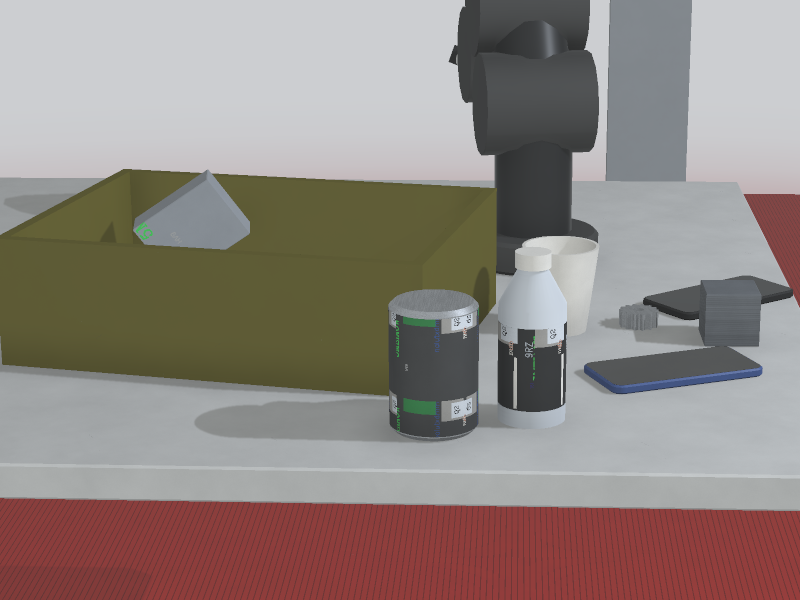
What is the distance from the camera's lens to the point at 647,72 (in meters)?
3.973

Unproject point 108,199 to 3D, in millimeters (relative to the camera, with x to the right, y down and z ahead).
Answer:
(-297, -102, 1926)

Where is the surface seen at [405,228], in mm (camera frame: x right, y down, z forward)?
(6, -72, 1912)

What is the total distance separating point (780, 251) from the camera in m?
5.441

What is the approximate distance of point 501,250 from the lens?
6.612 feet

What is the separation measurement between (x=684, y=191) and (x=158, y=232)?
2.586 ft

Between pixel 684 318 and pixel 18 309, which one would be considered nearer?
pixel 18 309

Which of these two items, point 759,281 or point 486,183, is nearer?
point 759,281

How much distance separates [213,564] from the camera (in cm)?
339.0

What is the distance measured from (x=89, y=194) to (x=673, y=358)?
1.971 feet

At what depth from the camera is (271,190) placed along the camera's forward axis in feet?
6.361

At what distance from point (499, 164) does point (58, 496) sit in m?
0.716

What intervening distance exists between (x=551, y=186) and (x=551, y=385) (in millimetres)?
498

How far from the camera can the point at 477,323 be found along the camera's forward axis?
1.538 meters

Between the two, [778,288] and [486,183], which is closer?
[778,288]

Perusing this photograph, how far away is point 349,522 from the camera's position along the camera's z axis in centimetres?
356.8

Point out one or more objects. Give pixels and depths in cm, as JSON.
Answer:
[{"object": "box", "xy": [194, 217], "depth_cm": 188.4}, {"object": "bottle", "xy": [532, 345], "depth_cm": 154.8}]

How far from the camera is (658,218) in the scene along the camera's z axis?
225.9cm
